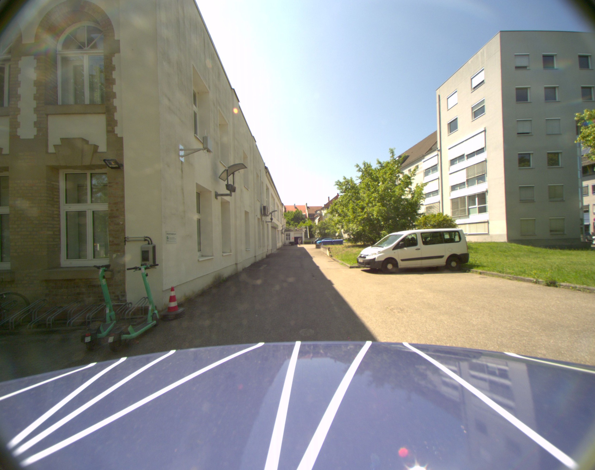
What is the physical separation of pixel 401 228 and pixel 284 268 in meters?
12.4

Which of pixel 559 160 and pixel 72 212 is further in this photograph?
pixel 559 160

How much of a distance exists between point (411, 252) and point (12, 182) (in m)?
12.1

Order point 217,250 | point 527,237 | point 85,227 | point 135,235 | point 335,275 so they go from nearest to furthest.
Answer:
point 135,235
point 85,227
point 217,250
point 335,275
point 527,237

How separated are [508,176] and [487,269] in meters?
16.9

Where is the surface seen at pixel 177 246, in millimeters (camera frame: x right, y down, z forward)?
(-2985, 215, 5136)

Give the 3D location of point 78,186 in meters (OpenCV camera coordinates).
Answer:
(-5.47, -1.26, 5.19)

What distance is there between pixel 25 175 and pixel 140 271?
3337mm

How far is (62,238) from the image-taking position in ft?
15.7

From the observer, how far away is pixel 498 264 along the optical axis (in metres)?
10.5

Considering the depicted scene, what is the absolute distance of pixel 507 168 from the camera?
63.2 ft

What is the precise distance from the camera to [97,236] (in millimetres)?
5255

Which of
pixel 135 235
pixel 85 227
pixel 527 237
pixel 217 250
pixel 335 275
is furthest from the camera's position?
pixel 527 237

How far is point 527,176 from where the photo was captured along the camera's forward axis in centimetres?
1926

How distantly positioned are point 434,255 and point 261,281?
24.7 ft

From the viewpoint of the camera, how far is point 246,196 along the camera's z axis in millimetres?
12402

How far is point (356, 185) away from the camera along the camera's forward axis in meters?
22.6

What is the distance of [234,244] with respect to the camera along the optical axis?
31.8 feet

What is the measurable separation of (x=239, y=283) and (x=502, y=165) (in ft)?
83.7

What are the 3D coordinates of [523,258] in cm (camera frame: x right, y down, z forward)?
(1303, 126, 1212)

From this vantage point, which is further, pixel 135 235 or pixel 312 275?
pixel 312 275

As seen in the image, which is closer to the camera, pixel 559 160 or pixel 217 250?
pixel 217 250

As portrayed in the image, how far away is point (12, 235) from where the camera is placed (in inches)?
177
